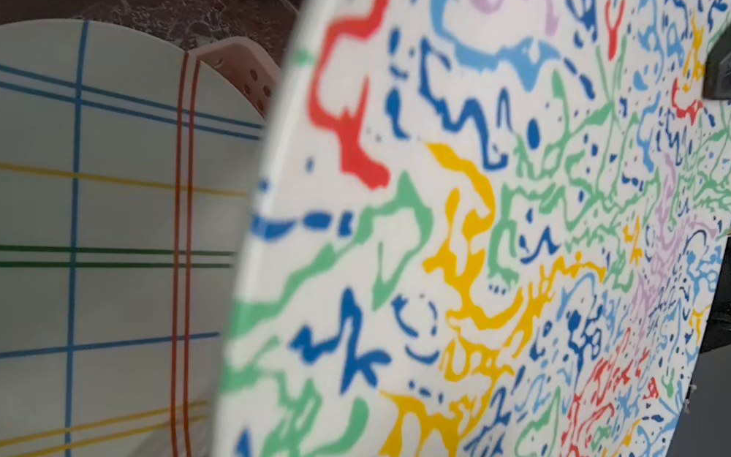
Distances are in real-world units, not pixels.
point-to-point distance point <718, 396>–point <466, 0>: 71.7 cm.
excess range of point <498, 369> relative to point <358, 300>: 3.7 cm.
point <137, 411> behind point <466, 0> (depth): 23.2 cm.
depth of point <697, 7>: 14.6 cm.
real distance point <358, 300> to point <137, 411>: 28.7 cm.
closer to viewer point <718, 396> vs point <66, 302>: Point <66, 302>.
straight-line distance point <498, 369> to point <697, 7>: 12.4 cm.
